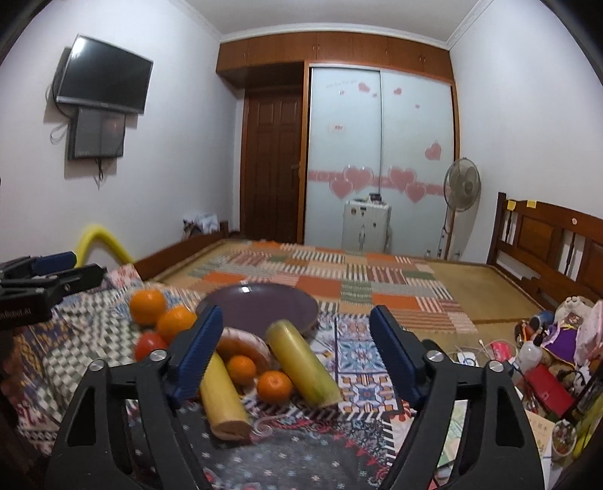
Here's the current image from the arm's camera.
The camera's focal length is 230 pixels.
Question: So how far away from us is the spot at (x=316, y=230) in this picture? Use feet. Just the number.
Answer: 7.5

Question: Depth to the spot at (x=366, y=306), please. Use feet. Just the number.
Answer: 2.6

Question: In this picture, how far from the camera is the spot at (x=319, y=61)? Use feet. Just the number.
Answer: 5.8

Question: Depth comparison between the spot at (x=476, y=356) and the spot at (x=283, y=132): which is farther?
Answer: spot at (x=283, y=132)

